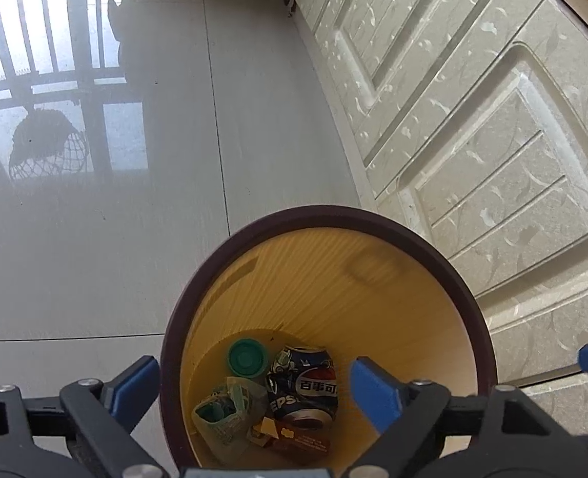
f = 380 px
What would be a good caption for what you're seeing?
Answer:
A gripper hovers over a round bin with a little rubbish at the bottom.
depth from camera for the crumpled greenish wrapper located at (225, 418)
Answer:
363 mm
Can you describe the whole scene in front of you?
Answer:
I'm looking down into a round yellow bin with a dark rim, which holds a few pieces of rubbish, including a dark can and a green cap. The bin stands on a shiny grey tiled floor beside a wall with a cream, patterned, panelled surface. Parts of my black and blue gripper show along the bottom of the view.
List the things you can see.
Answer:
Bin, crushed can, green cap, crumpled wrappers, tiled floor, panelled wall, gripper fingers
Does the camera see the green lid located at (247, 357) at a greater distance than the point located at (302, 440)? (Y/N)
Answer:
Y
